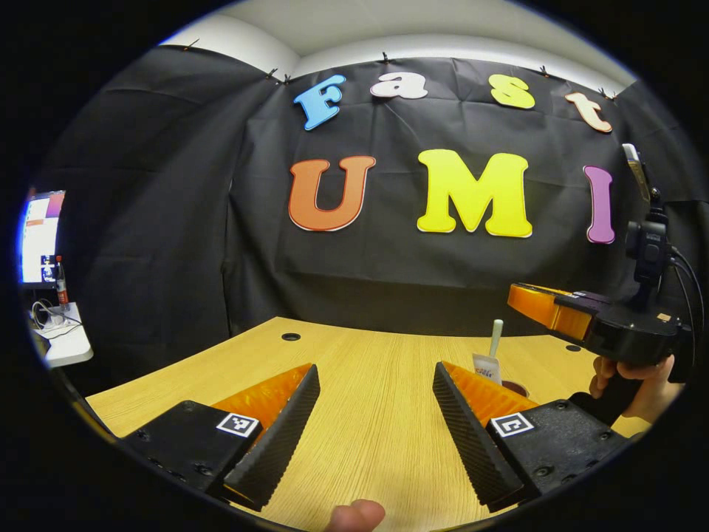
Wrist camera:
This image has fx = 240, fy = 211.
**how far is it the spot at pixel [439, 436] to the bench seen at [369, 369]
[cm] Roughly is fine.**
22 cm

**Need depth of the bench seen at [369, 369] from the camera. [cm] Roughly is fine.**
43 cm

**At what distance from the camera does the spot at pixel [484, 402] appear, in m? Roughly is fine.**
0.08 m

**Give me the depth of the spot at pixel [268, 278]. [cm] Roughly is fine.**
77 cm

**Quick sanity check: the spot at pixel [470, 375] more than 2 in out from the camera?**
yes

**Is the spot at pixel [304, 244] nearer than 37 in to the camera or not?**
yes

